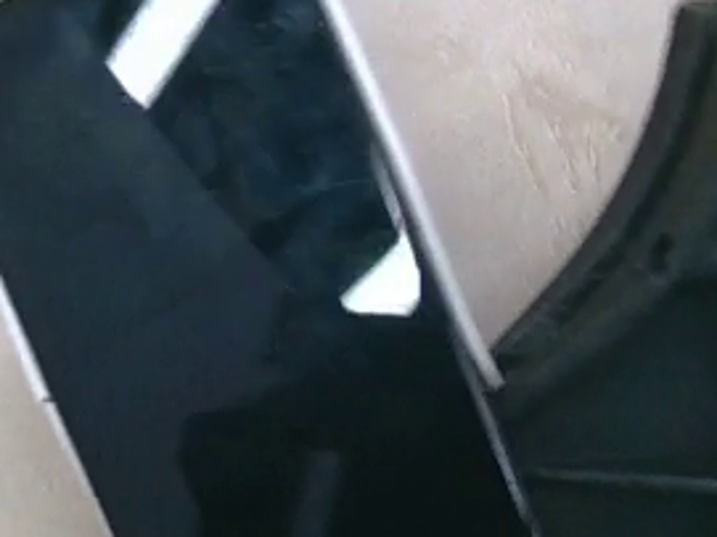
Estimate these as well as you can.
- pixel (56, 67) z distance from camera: 19.0 cm
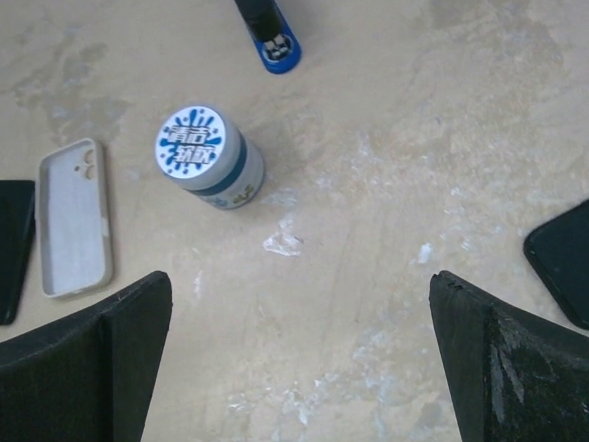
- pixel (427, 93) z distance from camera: 35.2 cm
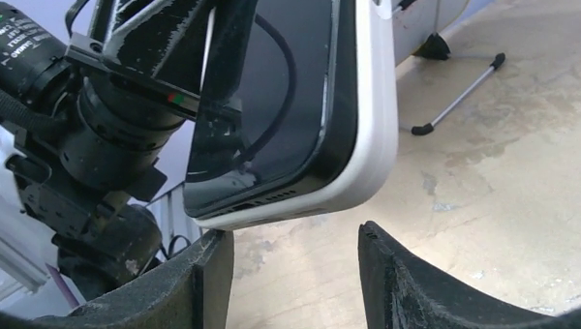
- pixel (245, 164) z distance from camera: 10.3 cm
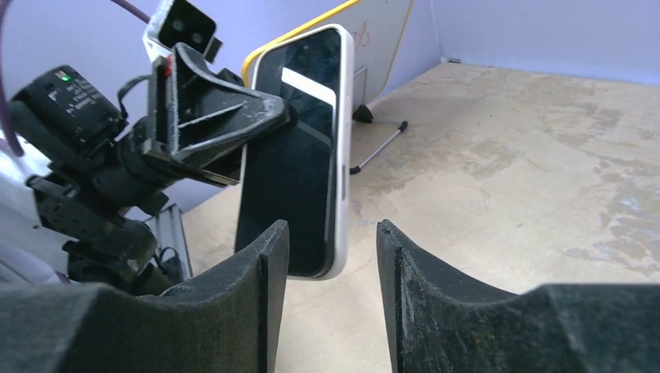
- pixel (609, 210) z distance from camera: 35.1 cm
